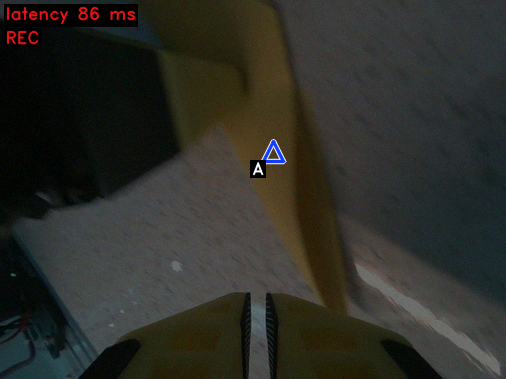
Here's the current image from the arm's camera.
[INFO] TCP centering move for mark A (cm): 0.6 to the right, 3.0 up
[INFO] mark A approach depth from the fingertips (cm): 5.8
